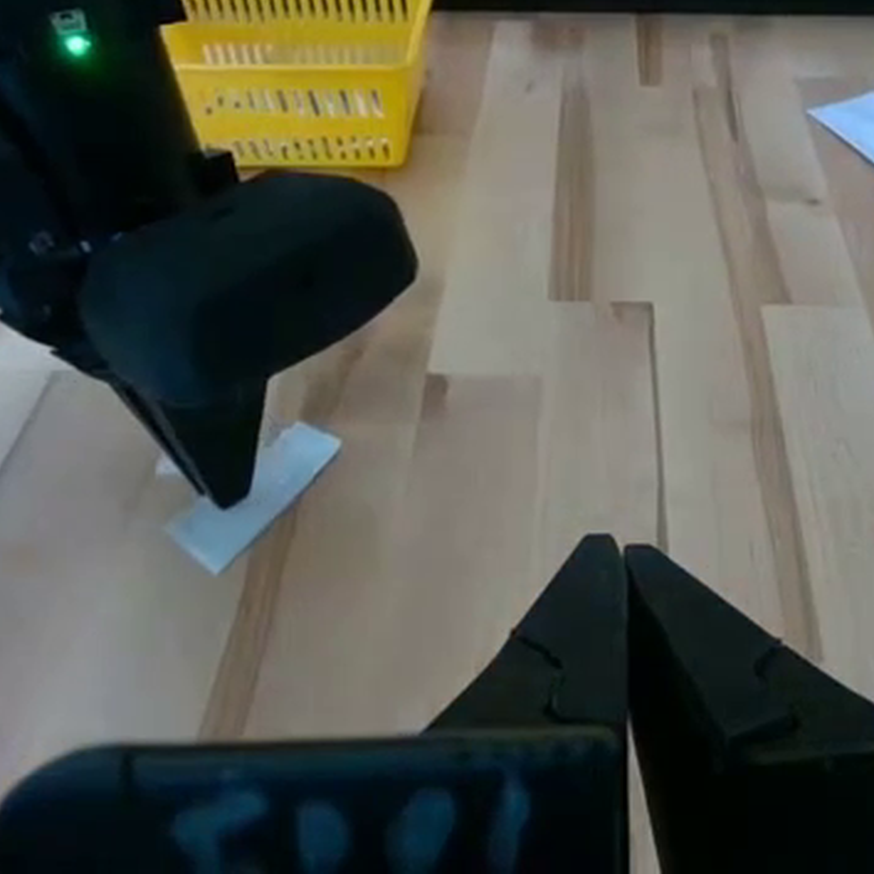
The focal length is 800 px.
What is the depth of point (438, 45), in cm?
47.8
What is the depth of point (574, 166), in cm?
39.5
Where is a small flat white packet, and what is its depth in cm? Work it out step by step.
Location: (275, 475)
Endpoints: (189, 554), (319, 429)
Apparent size = √((319 − 189)² + (554 − 429)²) = 180 px
Physical size ≈ 6.0 cm
Distance = focal length × physical size ÷ apparent size = 800 × 6.0 ÷ 180 = 26.7 cm
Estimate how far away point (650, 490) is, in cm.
26.9
